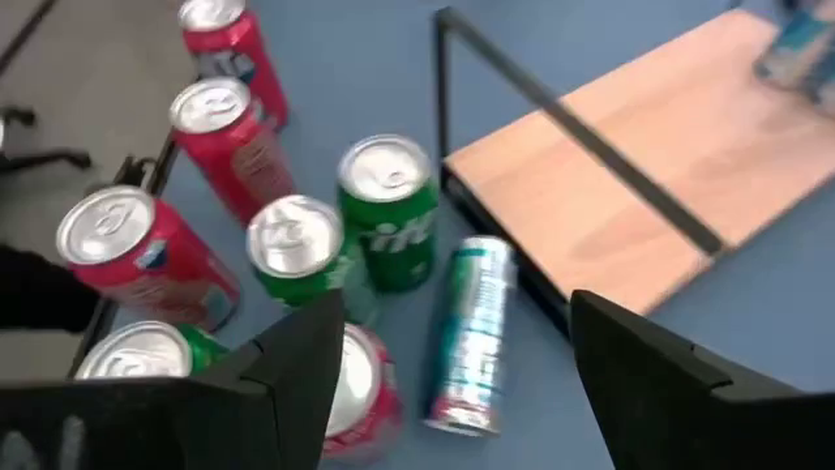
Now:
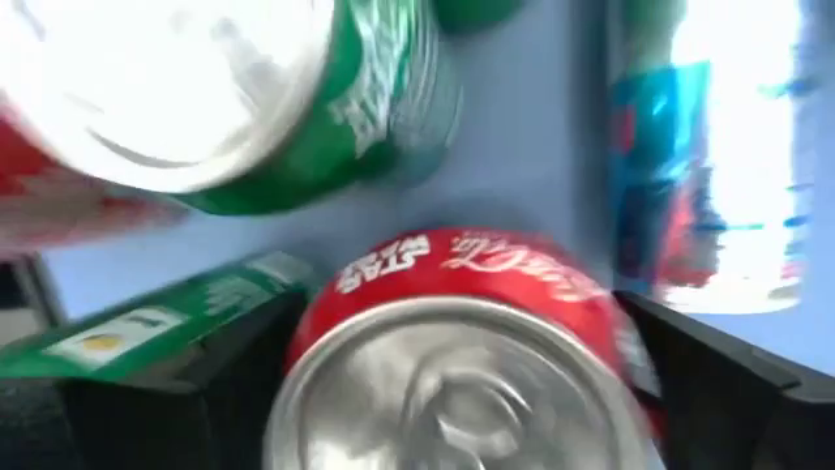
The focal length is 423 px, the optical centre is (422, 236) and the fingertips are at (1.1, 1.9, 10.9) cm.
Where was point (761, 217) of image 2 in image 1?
[479, 381]
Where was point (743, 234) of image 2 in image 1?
[472, 386]
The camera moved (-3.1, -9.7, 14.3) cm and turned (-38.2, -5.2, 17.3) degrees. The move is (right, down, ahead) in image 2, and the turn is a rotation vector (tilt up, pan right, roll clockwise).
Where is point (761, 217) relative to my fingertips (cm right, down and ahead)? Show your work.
In image 1: (479, 381)
Lens distortion: small
Corrected for the turn = (479, 381) rotated by (38.2, 5.2, -17.3) degrees = (518, 61)
Disparity in x = 518 - 761 = -243 px
Pixels from centre = 518 - 422 = 96 px
Depth = (focal length × move right - pixels from centre × move ahead) / disparity = (423 × (-3.1) - 96 × 14.3) / (-243) = (-1311.3 - 1372.8) / (-243) = -2684.1 / (-243) = 11.0 cm
Right of the camera ≈ 9.0 cm
Down from the camera ≈ -0.5 cm
From the fingertips = (right, down, depth) - fingertips = (9.0, -0.5, 11.0) - (1.1, 1.9, 10.9) = (7.9, -2.4, 0.1) cm
Would closing now pinch that exact spot? no
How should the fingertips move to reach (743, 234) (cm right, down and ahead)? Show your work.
In image 1: (472, 386)
Lens distortion: small
Corrected for the turn = (472, 386) rotated by (38.2, 5.2, -17.3) degrees = (512, 68)
Disparity in x = 512 - 743 = -231 px
Pixels from centre = 512 - 422 = 90 px
Depth = (focal length × move right - pixels from centre × move ahead) / disparity = (423 × (-3.1) - 90 × 14.3) / (-231) = (-1311.3 - 1287) / (-231) = -2598.3 / (-231) = 11.2 cm
Right of the camera = (x - centre x) × depth / focal length = (743 - 422) × 11.2 / 423 = 8.5 cm
Down from the camera = (y - centre y) × depth / focal length = (234 - 236) × 11.2 / 423 = -0.1 cm
From the fingertips = (right, down, depth) - fingertips = (8.5, -0.1, 11.2) - (1.1, 1.9, 10.9) = (7.4, -2.0, 0.3) cm
Would closing now pinch that exact spot? no
